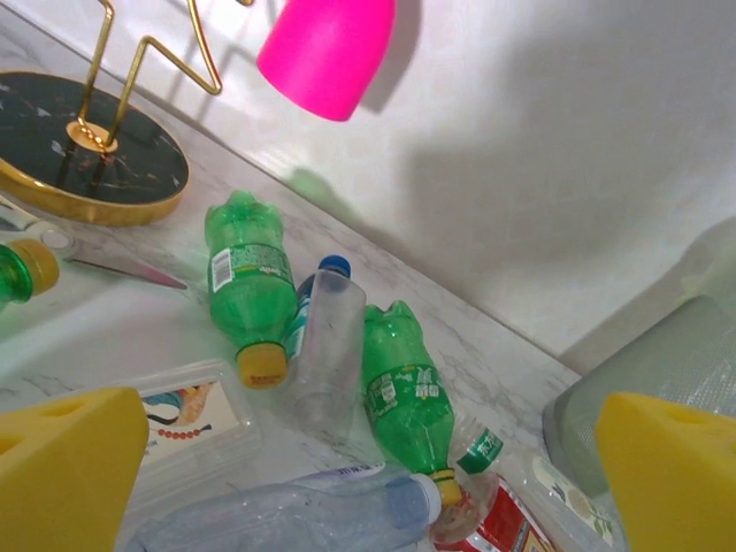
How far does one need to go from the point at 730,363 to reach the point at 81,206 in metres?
0.521

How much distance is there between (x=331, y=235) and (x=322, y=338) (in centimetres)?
22.3

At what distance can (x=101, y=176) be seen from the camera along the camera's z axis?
12.93 inches

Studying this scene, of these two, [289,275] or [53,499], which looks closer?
[53,499]

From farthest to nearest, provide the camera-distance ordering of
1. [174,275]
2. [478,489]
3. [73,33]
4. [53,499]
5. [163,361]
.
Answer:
1. [73,33]
2. [174,275]
3. [478,489]
4. [163,361]
5. [53,499]

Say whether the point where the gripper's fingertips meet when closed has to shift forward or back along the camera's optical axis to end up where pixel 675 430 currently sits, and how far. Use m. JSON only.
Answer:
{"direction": "back", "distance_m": 0.021}

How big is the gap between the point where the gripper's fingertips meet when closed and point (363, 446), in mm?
263

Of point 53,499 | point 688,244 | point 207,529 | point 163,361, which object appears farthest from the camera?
point 688,244

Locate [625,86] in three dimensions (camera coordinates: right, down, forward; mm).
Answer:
(259, -188, 446)

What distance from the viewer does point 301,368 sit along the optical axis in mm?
286

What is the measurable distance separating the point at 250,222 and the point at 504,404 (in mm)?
343

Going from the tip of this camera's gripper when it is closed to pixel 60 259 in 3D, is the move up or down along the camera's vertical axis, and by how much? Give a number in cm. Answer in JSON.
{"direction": "up", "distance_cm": 3.9}

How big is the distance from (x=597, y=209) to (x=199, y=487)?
1.657 ft

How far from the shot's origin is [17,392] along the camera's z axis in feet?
0.737

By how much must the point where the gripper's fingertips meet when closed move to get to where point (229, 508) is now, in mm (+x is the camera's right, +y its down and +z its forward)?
(-63, 77, 109)

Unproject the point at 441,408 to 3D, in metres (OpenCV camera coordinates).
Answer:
(0.055, 0.099, 0.332)

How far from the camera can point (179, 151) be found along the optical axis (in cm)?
40.7

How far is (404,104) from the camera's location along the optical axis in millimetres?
468

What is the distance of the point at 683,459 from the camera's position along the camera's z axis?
0.231 ft

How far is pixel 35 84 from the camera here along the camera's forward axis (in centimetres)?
34.9

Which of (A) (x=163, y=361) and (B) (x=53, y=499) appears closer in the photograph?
(B) (x=53, y=499)

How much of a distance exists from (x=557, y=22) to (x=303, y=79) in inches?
10.45

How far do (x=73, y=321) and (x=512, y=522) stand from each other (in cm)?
30.2

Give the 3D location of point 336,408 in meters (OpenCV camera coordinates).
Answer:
(-0.020, 0.091, 0.305)

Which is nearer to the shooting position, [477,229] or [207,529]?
[207,529]

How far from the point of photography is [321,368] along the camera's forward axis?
291 mm

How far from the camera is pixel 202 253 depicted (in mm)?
370
